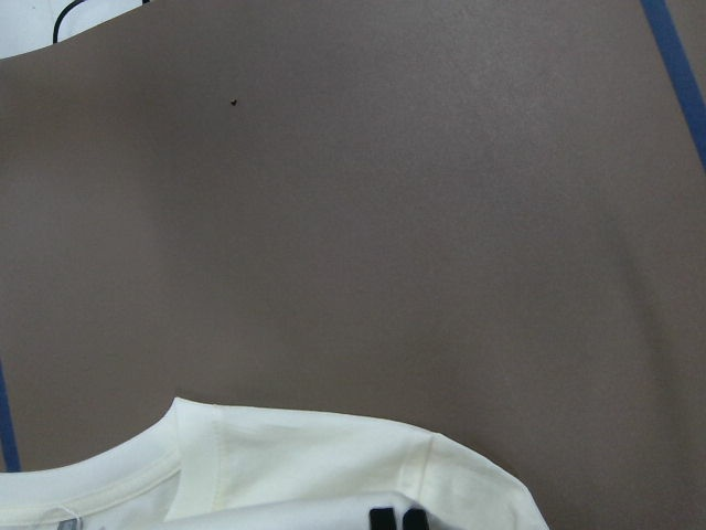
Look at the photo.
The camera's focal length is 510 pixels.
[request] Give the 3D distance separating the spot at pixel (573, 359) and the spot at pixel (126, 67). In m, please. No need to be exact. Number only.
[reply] 0.29
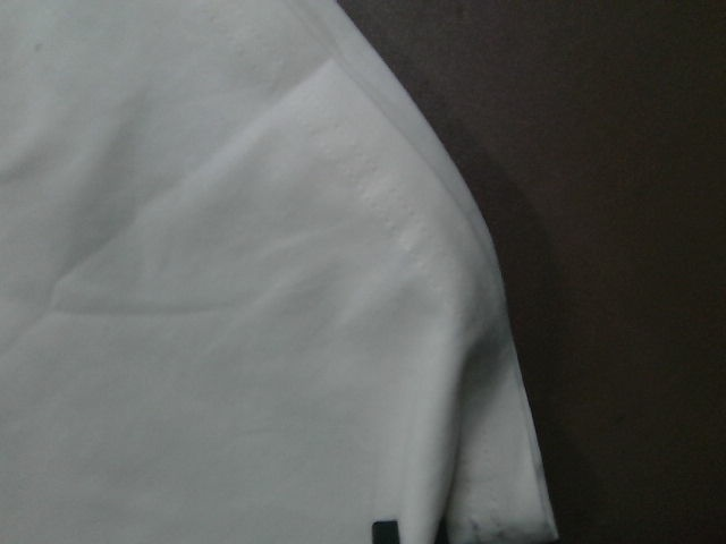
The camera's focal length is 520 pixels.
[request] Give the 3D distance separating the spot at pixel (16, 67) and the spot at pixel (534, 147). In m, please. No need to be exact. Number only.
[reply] 0.16
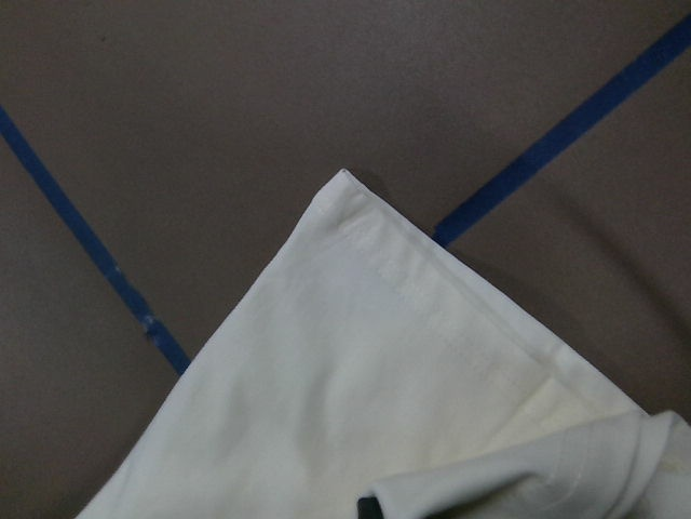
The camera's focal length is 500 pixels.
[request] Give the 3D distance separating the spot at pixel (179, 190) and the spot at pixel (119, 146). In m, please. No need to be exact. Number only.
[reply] 0.04
